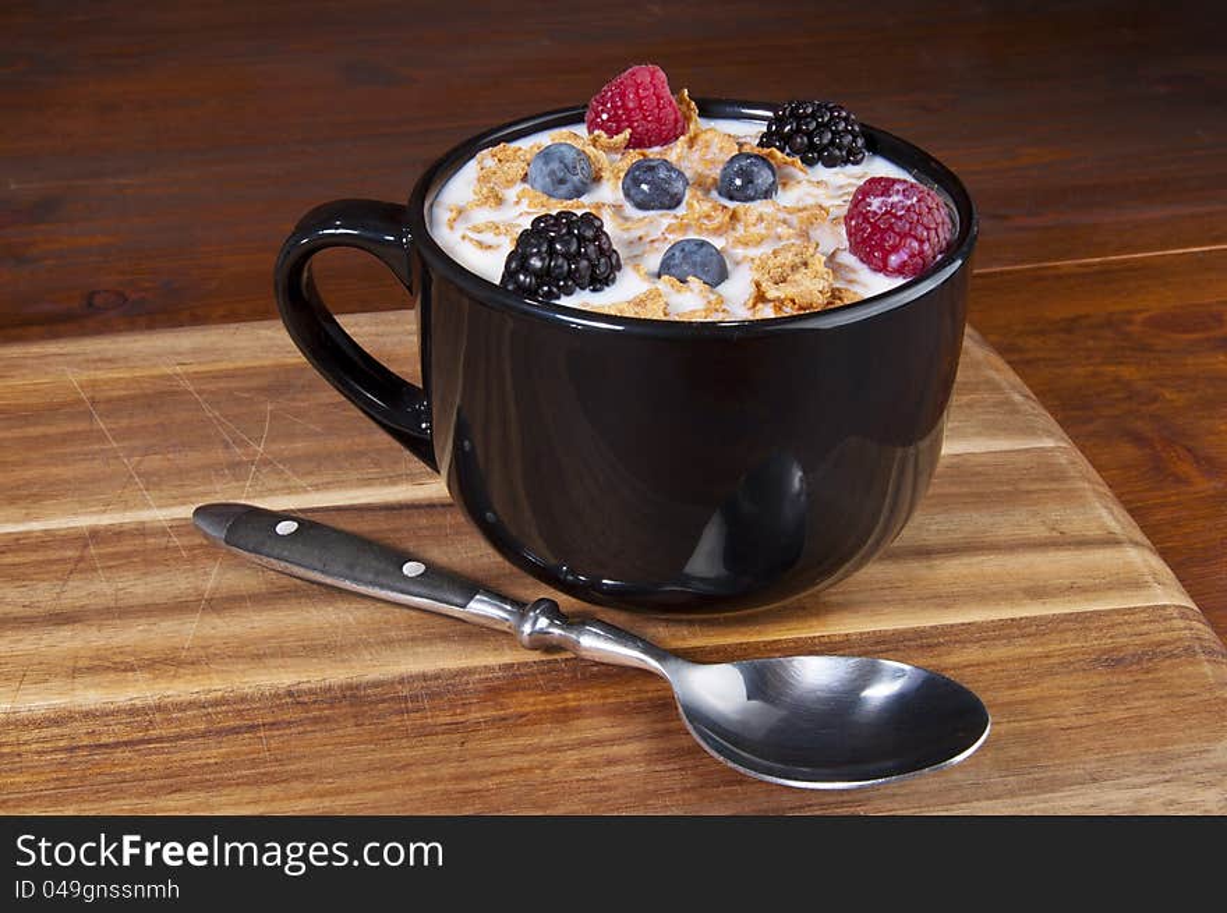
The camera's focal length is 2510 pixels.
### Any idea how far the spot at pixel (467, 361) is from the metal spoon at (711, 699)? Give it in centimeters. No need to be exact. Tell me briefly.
~9 centimeters

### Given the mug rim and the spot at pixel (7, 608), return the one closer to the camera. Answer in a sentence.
The mug rim is closer.

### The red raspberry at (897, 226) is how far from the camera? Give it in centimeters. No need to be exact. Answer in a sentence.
That's 52 centimeters.

